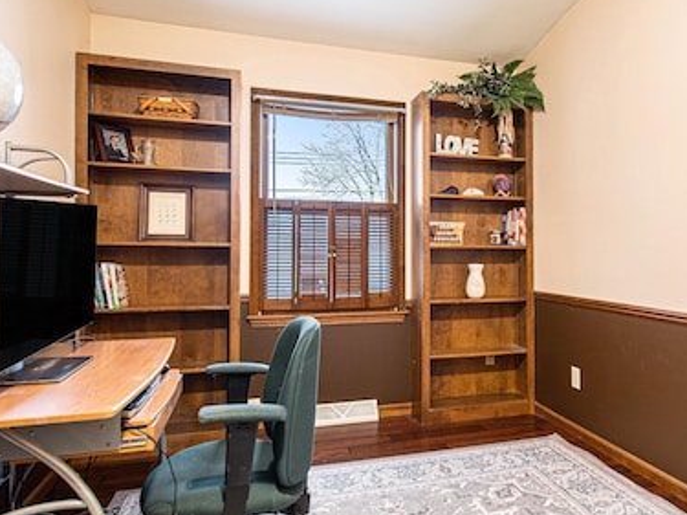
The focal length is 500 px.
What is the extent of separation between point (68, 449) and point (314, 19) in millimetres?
2674

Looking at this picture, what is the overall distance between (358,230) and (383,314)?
0.62 meters

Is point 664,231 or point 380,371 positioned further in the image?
point 380,371

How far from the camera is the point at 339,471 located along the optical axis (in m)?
2.75

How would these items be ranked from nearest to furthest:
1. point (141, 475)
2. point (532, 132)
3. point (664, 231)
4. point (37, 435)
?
point (37, 435)
point (664, 231)
point (141, 475)
point (532, 132)

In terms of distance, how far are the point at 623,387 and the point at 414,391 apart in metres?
1.43

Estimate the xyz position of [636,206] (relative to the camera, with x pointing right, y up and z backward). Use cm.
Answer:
(156, 27, -243)

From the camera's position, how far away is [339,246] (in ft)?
11.7

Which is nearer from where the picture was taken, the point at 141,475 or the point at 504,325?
the point at 141,475

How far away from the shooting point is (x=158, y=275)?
340 cm

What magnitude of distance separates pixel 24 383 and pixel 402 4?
2.62 metres

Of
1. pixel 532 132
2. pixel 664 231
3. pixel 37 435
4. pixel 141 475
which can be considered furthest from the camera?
pixel 532 132

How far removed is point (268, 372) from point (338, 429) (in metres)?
1.52

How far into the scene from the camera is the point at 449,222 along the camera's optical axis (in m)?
3.62

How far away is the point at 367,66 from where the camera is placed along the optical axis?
3582mm

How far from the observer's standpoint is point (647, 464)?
7.87 feet

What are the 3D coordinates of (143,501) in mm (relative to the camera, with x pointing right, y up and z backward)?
(-571, -720, -1707)

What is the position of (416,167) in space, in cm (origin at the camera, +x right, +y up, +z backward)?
(53, 64, -347)

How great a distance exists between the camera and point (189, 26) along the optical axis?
342 centimetres

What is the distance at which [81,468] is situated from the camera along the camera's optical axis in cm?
310

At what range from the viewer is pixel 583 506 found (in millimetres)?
2181

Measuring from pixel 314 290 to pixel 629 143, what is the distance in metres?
2.20

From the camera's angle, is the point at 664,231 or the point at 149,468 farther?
the point at 149,468
